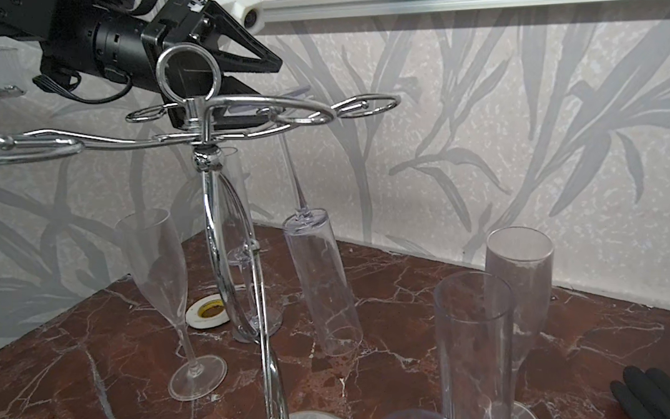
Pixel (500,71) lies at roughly 22.6 in from the camera.
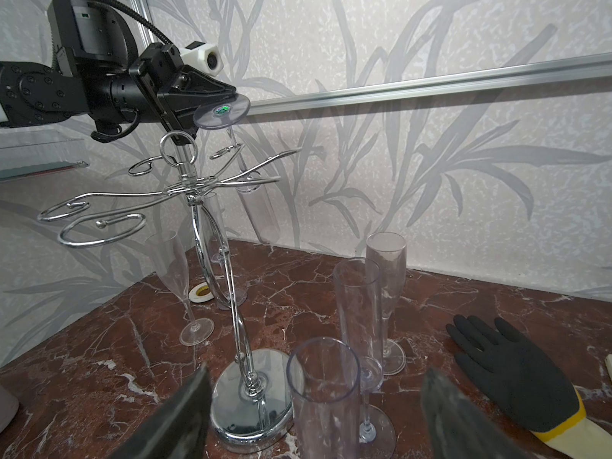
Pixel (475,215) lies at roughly 22.3 in from the camera.
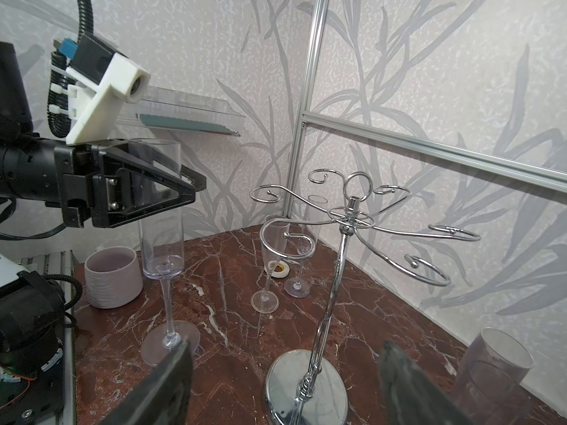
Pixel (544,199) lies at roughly 18.6 in from the camera.
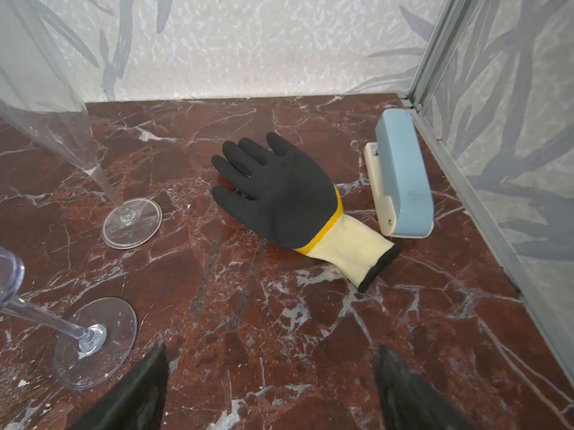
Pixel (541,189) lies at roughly 12.2 in from the camera.
